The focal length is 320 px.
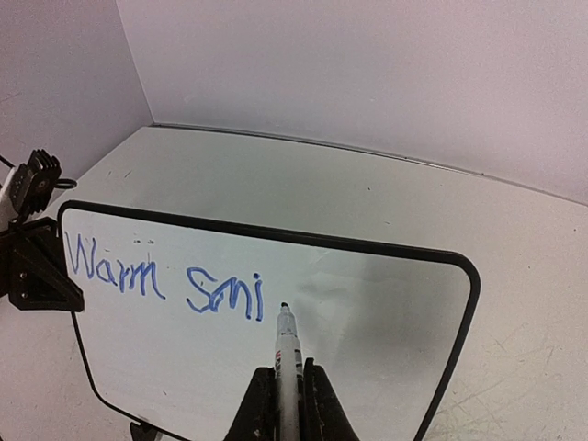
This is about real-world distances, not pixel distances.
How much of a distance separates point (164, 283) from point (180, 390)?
0.094 metres

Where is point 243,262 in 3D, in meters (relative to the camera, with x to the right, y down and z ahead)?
(-0.025, 0.022, 0.176)

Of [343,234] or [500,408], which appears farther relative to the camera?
[343,234]

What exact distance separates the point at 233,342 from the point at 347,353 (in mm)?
70

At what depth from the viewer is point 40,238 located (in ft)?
0.757

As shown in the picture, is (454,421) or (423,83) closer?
(454,421)

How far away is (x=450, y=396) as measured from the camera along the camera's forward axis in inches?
10.03

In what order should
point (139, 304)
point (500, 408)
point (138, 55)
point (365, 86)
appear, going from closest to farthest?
point (139, 304), point (500, 408), point (365, 86), point (138, 55)

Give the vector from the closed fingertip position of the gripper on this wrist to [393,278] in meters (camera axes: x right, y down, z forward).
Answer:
(0.054, -0.022, 0.065)

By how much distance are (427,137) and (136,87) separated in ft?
2.412

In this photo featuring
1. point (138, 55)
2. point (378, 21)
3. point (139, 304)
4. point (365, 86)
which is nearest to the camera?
point (139, 304)

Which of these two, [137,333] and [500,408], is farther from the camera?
[500,408]

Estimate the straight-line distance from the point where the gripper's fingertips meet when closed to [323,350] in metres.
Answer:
0.085

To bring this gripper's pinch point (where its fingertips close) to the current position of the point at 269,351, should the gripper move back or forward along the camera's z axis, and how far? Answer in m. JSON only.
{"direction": "forward", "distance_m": 0.086}

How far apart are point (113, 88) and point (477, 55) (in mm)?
802

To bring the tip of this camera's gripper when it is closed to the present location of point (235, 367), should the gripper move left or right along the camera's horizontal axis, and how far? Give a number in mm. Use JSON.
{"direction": "left", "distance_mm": 36}

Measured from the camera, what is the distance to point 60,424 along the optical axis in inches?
10.10

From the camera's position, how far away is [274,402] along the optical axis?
76 millimetres

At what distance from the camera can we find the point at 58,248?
23.1cm

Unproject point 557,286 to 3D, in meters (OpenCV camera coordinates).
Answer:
(0.363, 0.084, 0.312)

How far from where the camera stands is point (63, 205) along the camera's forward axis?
20.9 centimetres

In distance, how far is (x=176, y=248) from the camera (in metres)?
0.185

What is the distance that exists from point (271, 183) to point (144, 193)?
24.5 centimetres

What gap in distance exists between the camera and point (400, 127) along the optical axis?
1.773ft

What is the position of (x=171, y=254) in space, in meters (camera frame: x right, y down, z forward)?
(-0.072, 0.019, 0.187)

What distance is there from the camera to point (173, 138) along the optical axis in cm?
69.9

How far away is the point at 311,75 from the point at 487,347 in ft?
1.710
